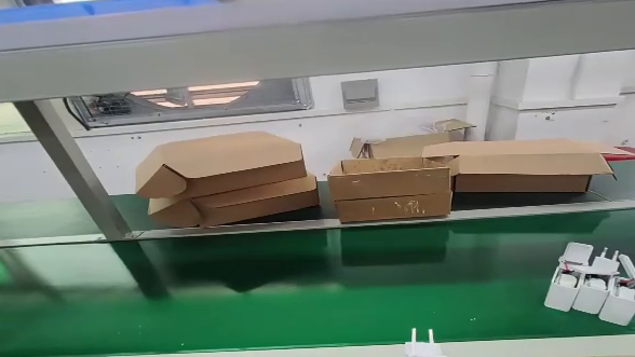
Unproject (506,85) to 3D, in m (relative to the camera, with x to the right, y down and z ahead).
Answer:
(0.935, -0.595, 1.830)

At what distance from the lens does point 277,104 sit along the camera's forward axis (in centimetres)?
229.0

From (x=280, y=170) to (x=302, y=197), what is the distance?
0.110m

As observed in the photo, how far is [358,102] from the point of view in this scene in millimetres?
2165

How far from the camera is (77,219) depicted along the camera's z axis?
1317 millimetres

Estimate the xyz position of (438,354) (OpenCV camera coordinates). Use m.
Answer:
(0.118, 0.226, 0.307)

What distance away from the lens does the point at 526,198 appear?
0.856 m

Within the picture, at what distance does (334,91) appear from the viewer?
2127 millimetres

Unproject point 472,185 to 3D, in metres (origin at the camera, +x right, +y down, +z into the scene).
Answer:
(0.385, 0.023, 0.870)

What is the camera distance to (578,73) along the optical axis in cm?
162.1

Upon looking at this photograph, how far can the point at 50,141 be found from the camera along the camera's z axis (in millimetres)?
747

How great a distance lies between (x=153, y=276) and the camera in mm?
956

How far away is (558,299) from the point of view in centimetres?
42.9
